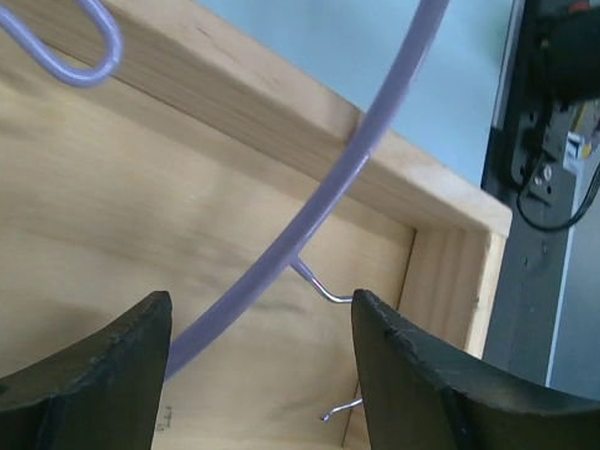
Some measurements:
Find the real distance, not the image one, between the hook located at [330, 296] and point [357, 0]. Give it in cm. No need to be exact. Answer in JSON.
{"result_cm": 16}
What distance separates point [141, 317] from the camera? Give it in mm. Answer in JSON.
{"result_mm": 117}
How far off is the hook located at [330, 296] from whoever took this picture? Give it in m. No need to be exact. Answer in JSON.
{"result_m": 0.24}
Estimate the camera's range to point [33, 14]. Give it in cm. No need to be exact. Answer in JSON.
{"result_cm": 14}
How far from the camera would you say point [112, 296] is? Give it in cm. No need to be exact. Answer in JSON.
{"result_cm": 18}
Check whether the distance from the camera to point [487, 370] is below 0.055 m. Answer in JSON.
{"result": false}
